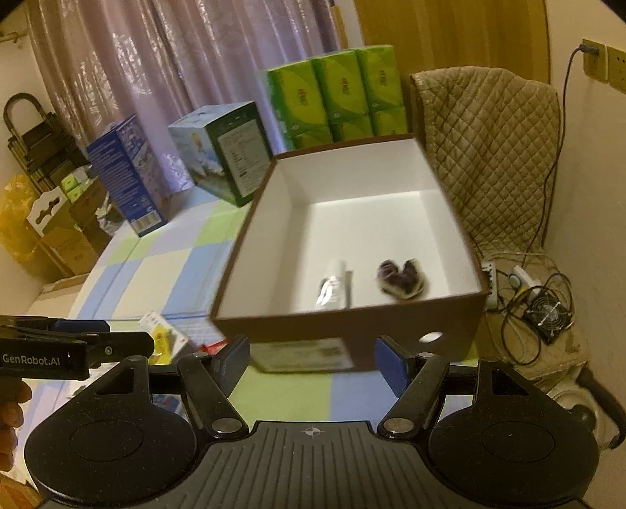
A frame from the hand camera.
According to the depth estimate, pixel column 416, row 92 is 20.3 in from the camera.
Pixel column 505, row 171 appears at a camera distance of 23.7 in.
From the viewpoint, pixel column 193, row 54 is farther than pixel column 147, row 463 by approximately 41.8 in.
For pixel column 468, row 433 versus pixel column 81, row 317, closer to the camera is pixel column 468, row 433.
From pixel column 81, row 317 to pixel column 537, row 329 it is 41.8 in.
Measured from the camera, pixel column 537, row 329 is 21.4 in away.
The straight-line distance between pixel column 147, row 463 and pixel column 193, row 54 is 65.4 in.
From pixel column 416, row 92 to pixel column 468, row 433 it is 25.7 in.
